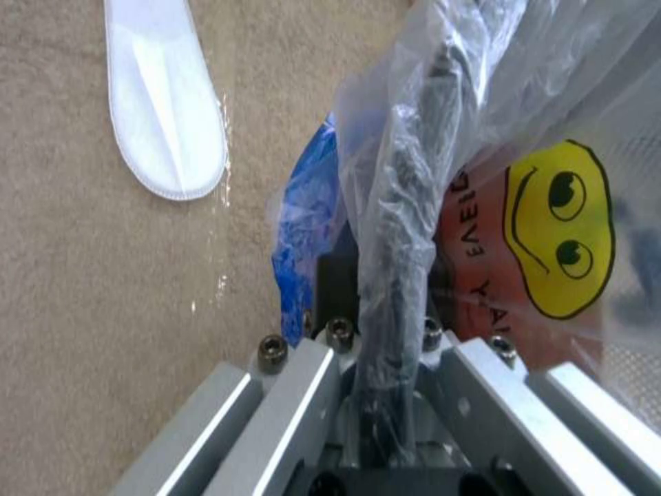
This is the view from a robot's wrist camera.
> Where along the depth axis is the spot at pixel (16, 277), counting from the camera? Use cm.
About 26.2 cm.
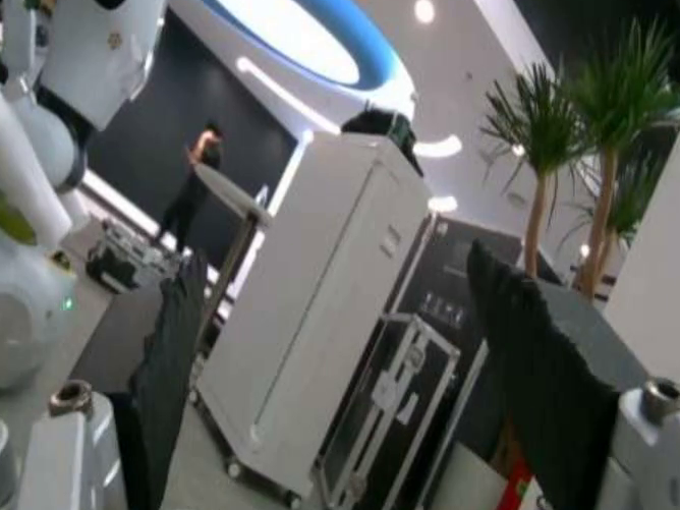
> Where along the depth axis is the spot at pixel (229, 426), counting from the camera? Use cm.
About 170.6 cm.
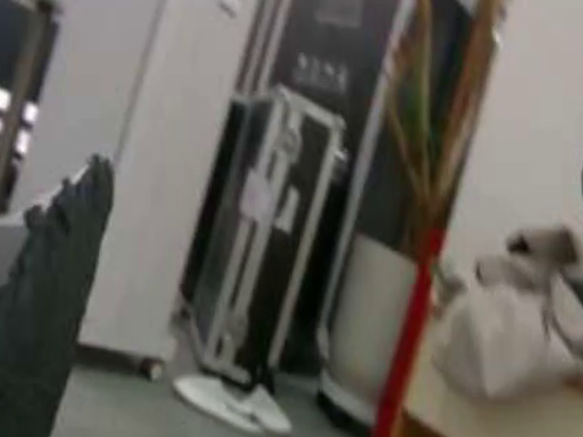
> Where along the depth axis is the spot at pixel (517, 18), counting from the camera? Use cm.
About 184.1 cm.
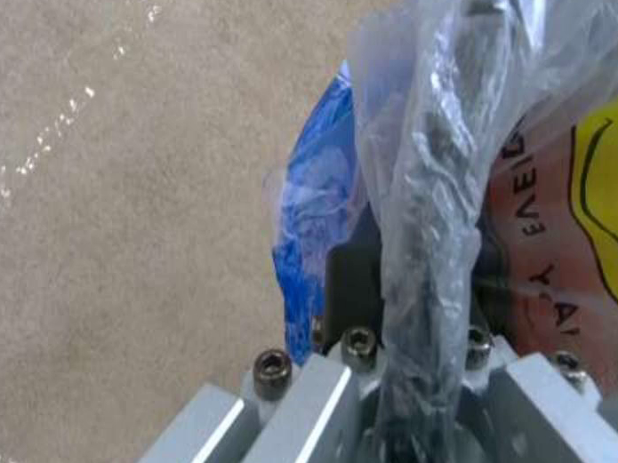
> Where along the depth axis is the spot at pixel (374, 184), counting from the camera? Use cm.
About 12.3 cm.
